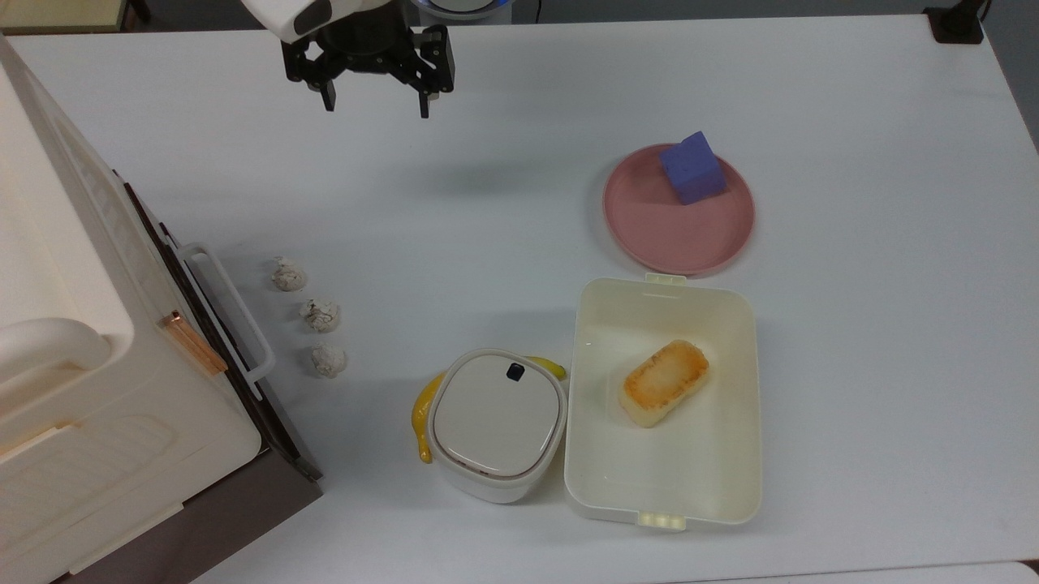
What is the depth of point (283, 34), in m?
0.526
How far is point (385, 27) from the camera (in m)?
0.588
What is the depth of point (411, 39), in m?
0.631
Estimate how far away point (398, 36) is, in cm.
62.0
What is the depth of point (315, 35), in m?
0.630
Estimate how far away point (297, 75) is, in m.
0.668
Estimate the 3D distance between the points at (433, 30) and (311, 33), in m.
0.105
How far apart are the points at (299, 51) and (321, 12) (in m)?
0.123
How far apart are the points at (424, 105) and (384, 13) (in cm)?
13.3
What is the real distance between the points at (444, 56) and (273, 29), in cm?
17.1
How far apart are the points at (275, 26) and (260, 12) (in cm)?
1.6
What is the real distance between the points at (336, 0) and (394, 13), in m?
0.068
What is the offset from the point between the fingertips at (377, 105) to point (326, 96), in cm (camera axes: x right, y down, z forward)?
-4.4, -0.3, -2.6
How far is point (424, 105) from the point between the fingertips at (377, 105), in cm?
5.3
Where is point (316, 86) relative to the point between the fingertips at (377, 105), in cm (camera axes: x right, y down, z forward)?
-5.2, -1.0, -3.3
